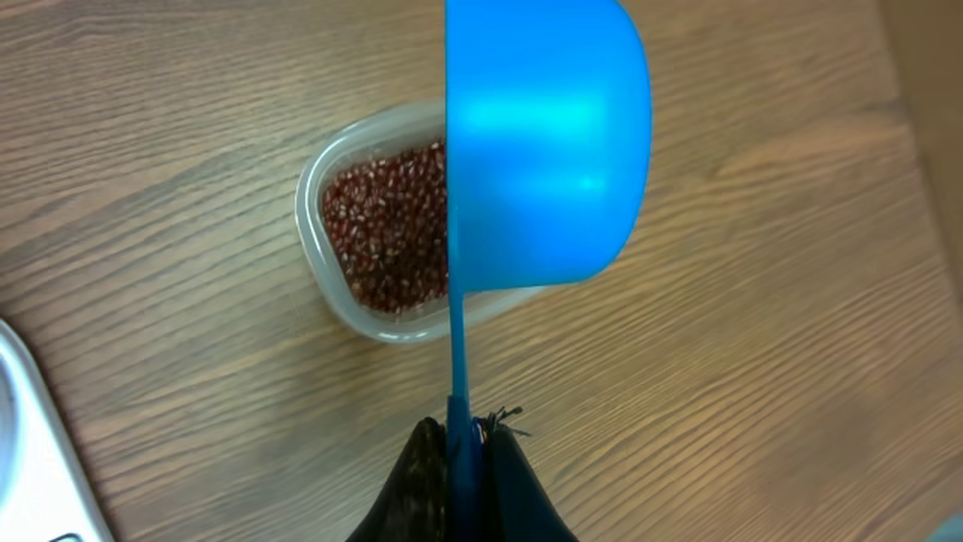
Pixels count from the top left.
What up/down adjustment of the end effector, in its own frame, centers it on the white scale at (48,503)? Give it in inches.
5.4 in down.
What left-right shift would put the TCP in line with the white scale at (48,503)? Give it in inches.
8.5 in left.
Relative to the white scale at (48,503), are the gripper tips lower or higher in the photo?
Higher.
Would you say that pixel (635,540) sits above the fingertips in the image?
No.
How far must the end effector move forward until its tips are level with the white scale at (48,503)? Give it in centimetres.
9.9 cm.
